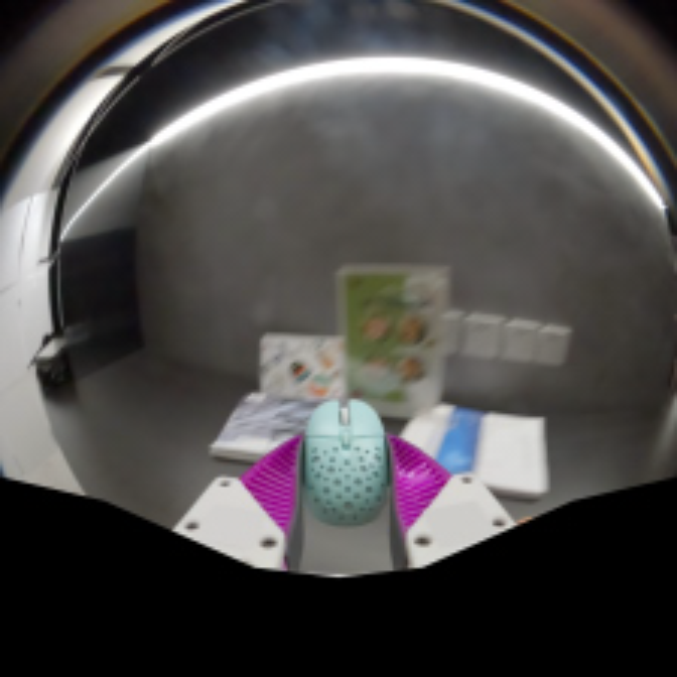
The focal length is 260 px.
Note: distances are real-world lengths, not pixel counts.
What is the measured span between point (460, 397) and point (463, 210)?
434mm

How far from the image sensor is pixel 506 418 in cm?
48.0

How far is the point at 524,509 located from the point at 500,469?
9.6cm

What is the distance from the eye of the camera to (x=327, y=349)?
2.067ft

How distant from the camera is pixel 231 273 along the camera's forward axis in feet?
2.23

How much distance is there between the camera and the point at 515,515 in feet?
0.85

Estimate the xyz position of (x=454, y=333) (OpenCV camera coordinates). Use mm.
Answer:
(256, -8, 548)

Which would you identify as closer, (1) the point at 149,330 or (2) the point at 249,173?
(2) the point at 249,173

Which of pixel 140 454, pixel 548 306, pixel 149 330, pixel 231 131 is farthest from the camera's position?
pixel 149 330

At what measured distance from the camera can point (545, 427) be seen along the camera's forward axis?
1.519 feet

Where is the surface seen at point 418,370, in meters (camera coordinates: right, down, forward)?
(0.161, 0.066, 0.518)

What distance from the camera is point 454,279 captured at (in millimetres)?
523

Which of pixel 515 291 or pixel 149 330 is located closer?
pixel 515 291

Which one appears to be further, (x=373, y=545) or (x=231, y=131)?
(x=231, y=131)

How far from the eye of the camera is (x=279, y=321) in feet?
2.21

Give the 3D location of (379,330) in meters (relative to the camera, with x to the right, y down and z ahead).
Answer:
(0.080, -0.014, 0.523)

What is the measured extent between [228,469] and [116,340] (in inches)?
34.61

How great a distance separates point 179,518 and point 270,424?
0.923ft

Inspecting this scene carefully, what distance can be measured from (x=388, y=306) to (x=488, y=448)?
339 millimetres

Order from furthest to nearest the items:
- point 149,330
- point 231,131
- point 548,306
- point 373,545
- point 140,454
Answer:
1. point 149,330
2. point 231,131
3. point 548,306
4. point 140,454
5. point 373,545

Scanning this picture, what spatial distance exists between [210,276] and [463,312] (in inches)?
27.16

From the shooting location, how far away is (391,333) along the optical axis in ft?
1.70

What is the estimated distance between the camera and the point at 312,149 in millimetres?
528
